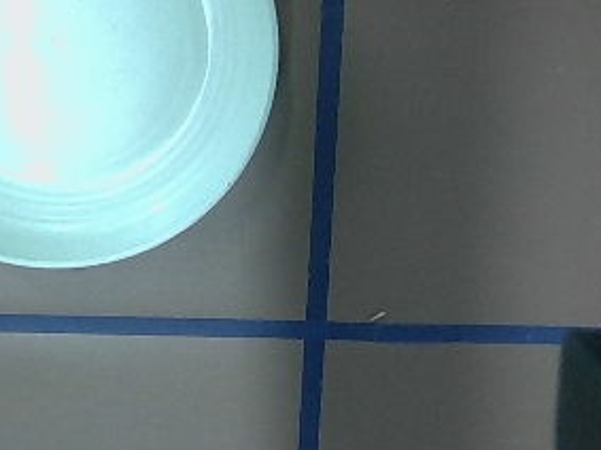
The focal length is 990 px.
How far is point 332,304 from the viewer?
0.485 m

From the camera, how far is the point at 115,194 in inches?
17.53

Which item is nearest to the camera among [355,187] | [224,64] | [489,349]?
[224,64]

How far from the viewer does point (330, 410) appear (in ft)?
1.666

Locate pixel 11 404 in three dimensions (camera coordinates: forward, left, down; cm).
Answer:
(49.5, 14.4, 9.0)

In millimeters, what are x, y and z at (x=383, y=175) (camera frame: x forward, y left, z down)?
(461, -37, -23)

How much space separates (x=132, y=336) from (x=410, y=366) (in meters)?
0.136

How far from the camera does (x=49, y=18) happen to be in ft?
1.366

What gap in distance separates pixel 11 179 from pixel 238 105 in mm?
110

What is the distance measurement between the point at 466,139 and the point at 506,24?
5.4 centimetres

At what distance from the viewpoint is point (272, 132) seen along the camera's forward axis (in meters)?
0.450

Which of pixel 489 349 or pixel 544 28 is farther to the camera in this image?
pixel 489 349

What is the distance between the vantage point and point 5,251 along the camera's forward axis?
0.436 meters

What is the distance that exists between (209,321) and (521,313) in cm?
14.8

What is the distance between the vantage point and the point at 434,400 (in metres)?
0.509

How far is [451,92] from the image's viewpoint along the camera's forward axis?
1.471 ft

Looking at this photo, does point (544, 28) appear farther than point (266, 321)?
No

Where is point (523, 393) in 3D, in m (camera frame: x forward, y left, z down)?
(0.511, -0.107, 0.081)

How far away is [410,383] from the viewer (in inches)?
19.87

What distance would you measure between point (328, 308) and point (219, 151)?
3.95 inches

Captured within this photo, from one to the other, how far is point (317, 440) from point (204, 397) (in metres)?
0.061

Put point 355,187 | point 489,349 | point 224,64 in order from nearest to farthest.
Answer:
point 224,64 < point 355,187 < point 489,349

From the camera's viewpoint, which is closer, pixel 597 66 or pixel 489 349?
pixel 597 66
